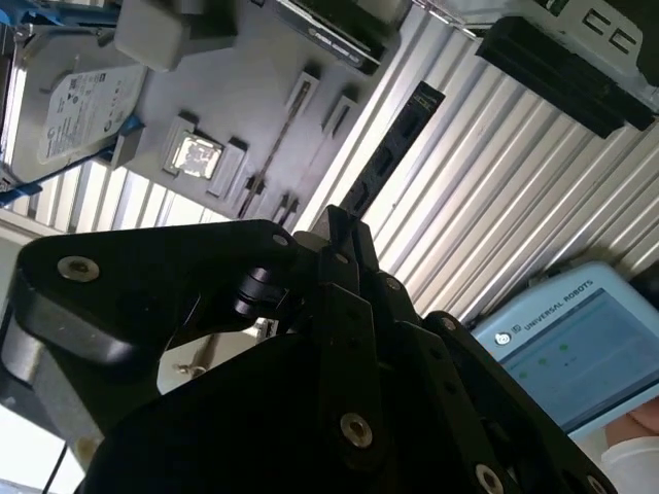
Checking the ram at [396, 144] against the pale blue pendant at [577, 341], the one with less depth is the ram.
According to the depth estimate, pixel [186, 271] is 0.084 metres from the camera.
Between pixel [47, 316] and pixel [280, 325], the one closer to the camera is pixel [47, 316].
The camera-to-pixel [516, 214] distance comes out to 0.396 metres.
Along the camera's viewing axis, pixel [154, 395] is 0.068 metres out.
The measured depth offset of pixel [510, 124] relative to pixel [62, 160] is 0.081 metres.
